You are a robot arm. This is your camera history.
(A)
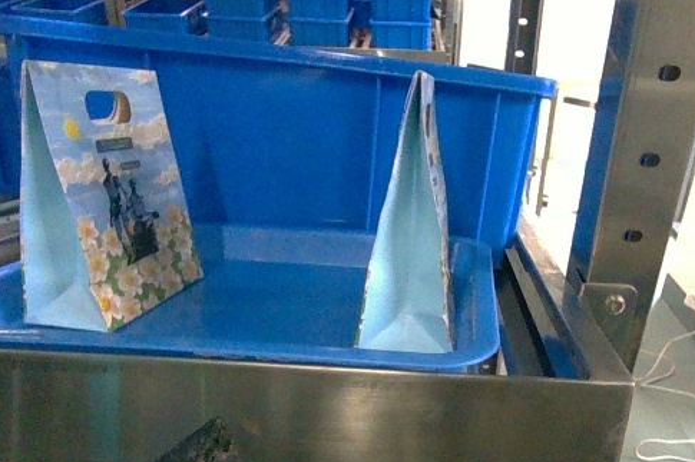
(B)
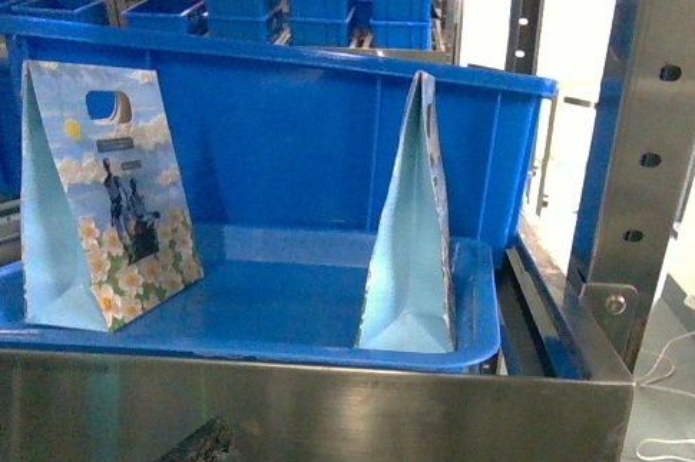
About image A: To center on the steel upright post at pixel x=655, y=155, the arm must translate right.
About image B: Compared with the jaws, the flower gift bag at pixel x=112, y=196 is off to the left.
